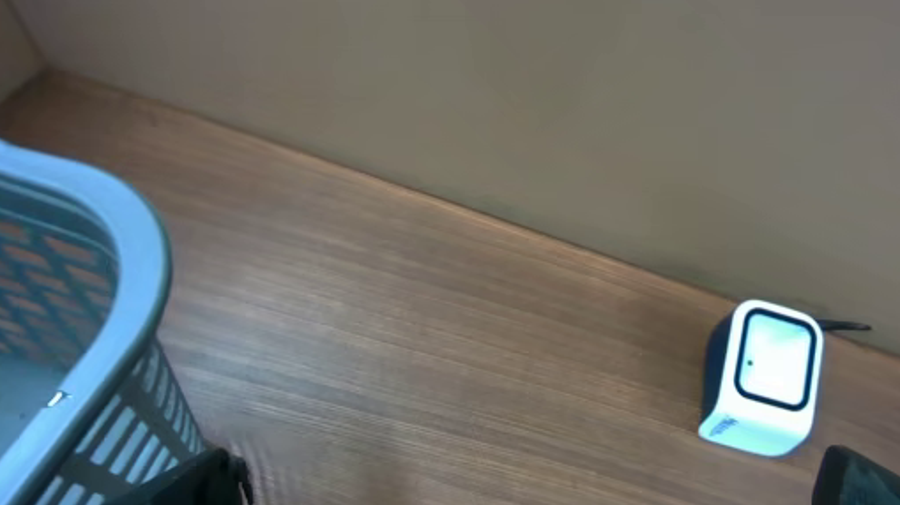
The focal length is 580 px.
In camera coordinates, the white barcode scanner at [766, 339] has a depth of 52 cm.
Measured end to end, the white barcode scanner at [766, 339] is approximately 14 cm.
